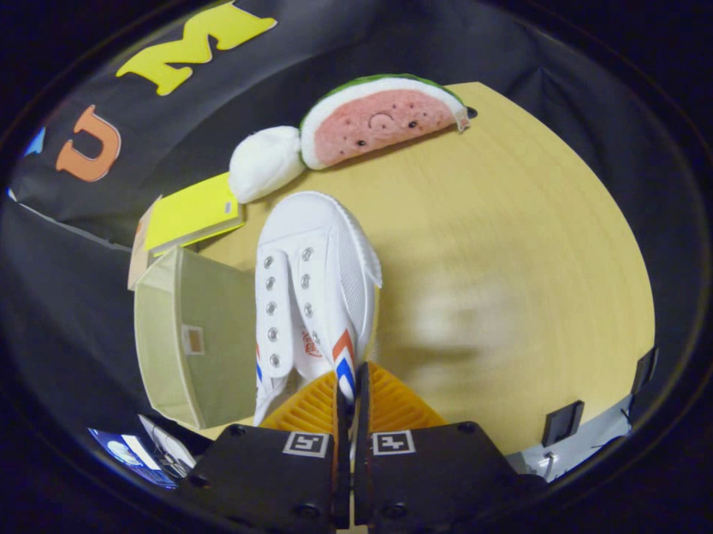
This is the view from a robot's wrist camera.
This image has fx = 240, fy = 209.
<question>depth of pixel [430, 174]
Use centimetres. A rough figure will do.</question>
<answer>Around 18 centimetres</answer>
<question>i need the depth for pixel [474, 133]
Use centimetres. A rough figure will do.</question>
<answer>Around 18 centimetres</answer>
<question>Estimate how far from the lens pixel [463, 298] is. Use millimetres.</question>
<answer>Around 144 millimetres</answer>
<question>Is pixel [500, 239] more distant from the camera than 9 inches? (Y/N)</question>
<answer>N</answer>
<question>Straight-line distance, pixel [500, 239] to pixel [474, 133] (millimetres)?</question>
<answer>Around 143 millimetres</answer>
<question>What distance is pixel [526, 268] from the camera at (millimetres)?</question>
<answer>Around 133 millimetres</answer>
